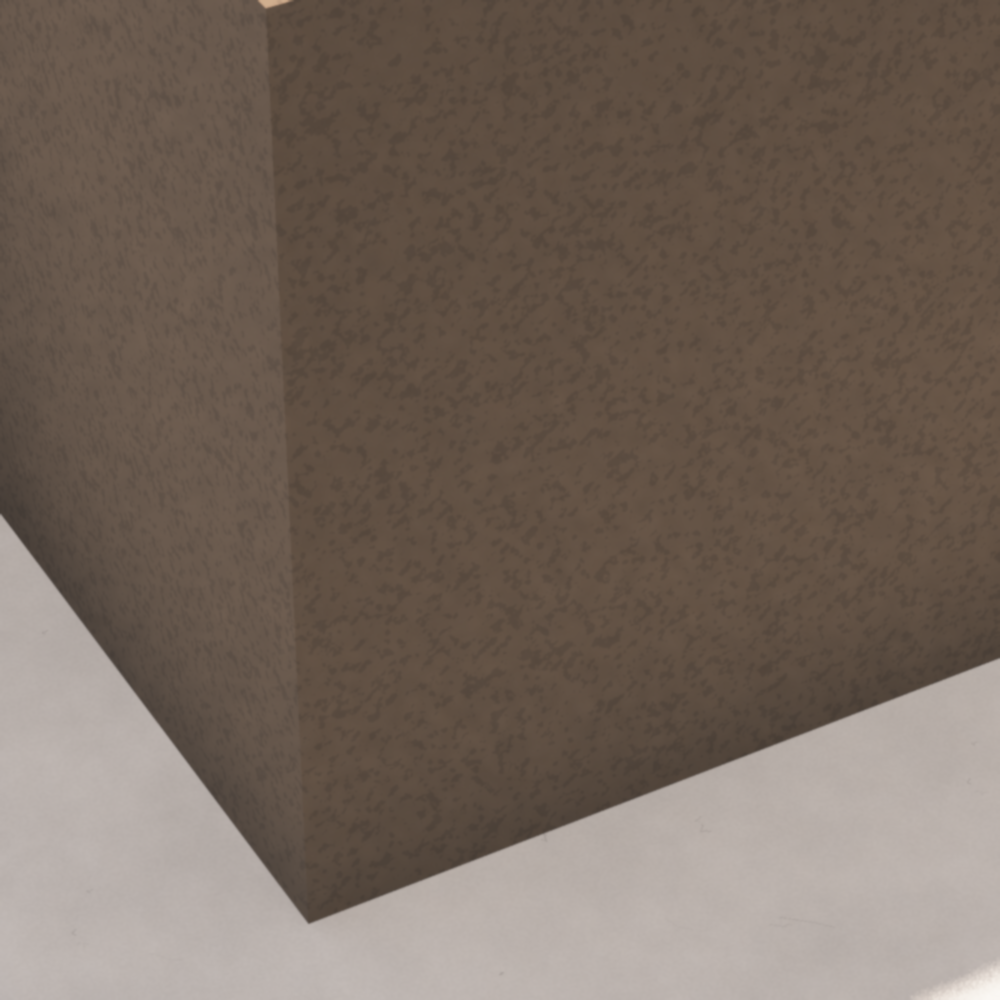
Measure how far the point at x=821, y=497 and the point at x=221, y=49 are from each other. (in centimetres)
18.5
Looking at this photo, what's the depth of the point at x=140, y=303 (centimetres)?
81.0
How far does the camera sit from the point at x=221, y=49 (centimetres)?
72.6
Need the farther of the point at x=762, y=822 and the point at x=270, y=134 from the camera.
point at x=762, y=822
Determine whether the point at x=821, y=497 is positioned at a distance of less than 100cm from the camera. Write 1 for yes and 0 for no.
1
Measure the point at x=270, y=134 to the point at x=878, y=649, straight line. (in centimetres)
22.6
